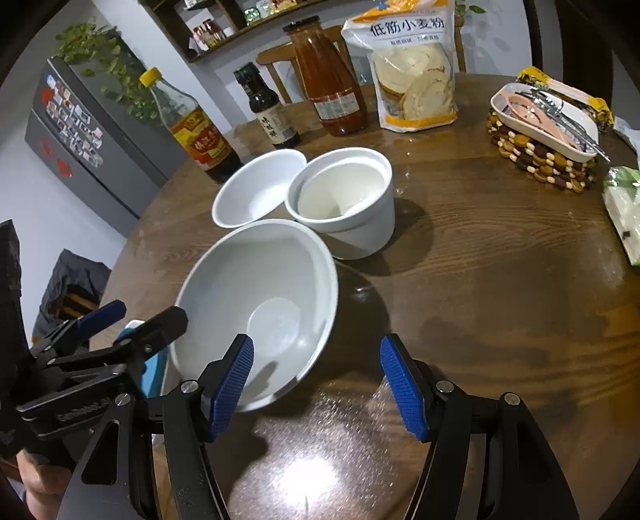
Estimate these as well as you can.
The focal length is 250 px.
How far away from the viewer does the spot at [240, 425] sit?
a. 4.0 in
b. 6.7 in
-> b.
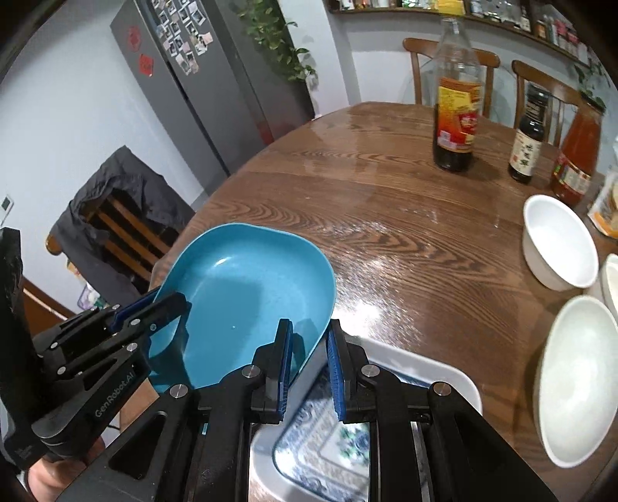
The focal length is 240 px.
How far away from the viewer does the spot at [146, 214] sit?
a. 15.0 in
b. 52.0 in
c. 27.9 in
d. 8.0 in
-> c.
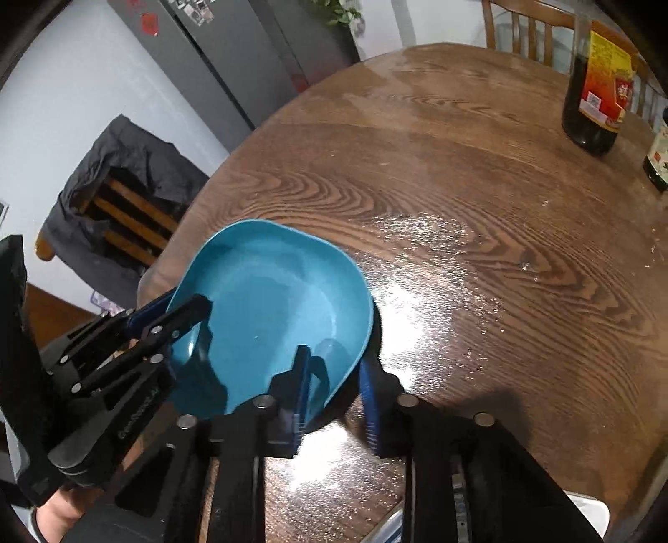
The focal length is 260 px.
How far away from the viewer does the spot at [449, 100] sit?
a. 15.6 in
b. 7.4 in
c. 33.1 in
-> b.
